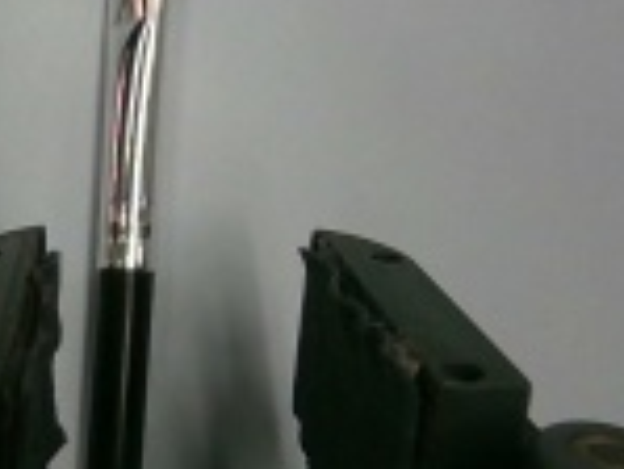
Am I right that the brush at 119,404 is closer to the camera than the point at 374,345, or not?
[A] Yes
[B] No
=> [B] No
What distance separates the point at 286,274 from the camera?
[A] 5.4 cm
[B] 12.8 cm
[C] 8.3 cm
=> [B] 12.8 cm
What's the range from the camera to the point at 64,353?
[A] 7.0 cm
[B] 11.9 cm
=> [B] 11.9 cm
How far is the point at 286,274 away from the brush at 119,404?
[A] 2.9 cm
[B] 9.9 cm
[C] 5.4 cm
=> [A] 2.9 cm
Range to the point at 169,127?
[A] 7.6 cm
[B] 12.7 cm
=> [B] 12.7 cm
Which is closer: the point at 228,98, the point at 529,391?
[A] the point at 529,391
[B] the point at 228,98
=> [A] the point at 529,391
